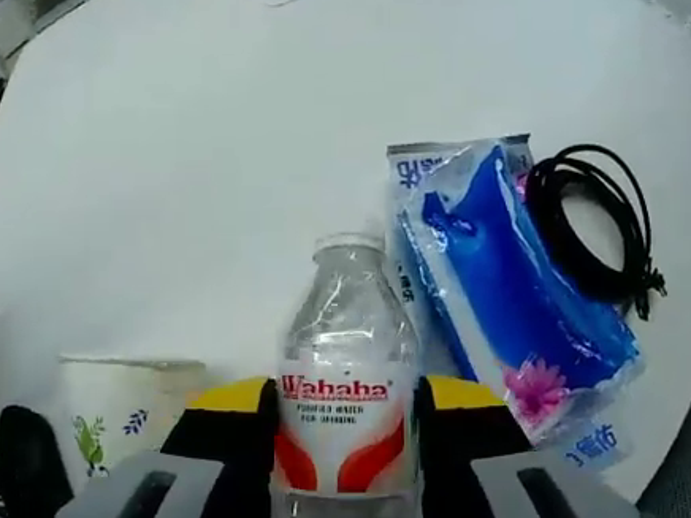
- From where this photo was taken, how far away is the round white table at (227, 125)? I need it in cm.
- around 22.0 centimetres
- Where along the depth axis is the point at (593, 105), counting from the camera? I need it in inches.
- around 9.5 inches
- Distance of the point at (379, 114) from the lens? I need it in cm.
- around 22.2 centimetres
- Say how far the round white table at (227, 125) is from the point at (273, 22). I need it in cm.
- around 16.5 centimetres
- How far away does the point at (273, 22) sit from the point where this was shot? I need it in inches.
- around 11.2 inches
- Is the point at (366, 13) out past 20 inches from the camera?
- no
